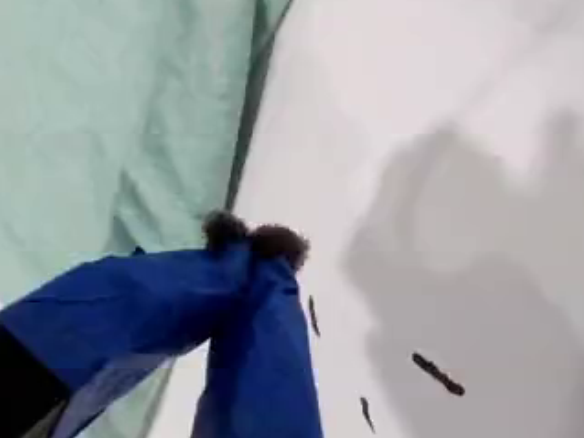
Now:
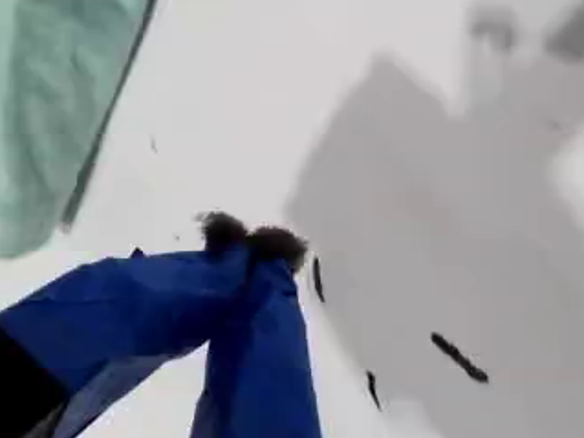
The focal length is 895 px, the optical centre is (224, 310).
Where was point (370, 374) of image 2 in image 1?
[363, 399]
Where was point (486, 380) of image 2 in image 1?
[462, 393]
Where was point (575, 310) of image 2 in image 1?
[534, 316]
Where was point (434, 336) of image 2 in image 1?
[415, 355]
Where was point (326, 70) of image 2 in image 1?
[311, 128]
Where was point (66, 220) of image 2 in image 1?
hidden
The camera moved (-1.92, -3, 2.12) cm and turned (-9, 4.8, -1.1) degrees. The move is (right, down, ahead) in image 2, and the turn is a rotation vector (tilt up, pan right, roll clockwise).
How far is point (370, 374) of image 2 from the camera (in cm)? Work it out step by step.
Match in image 1: (363, 399)
Lens distortion: small
Without the rotation = (363, 399) rotated by (9, -4.8, 1.1) degrees = (286, 260)
Shift in y = 260 - 374 = -114 px
Pixels from centre = 260 - 310 = -50 px
Depth = (focal length · move down - pixels from centre · move ahead) / shift = (895 · (-3) - (-50) · 2.12) / (-114) = (-2685 - (-106)) / (-114) = -2579 / (-114) = 22.6 cm
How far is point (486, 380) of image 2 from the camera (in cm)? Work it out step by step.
Match in image 1: (462, 393)
Lens distortion: small
Without the rotation = (462, 393) rotated by (9, -4.8, 1.1) degrees = (382, 256)
Shift in y = 256 - 380 = -124 px
Pixels from centre = 256 - 310 = -54 px
Depth = (focal length · move down - pixels from centre · move ahead) / shift = (895 · (-3) - (-54) · 2.12) / (-124) = (-2685 - (-114.48)) / (-124) = -2570.52 / (-124) = 20.7 cm
